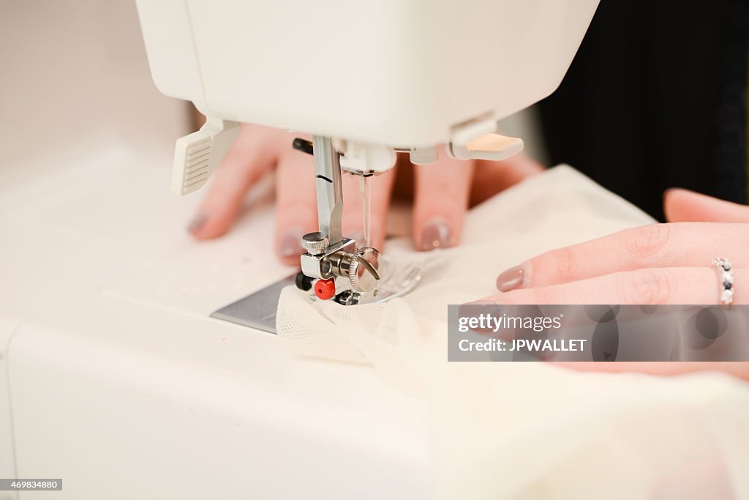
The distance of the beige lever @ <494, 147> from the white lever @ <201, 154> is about 0.105 m.
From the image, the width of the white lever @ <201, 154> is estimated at 0.016 m.
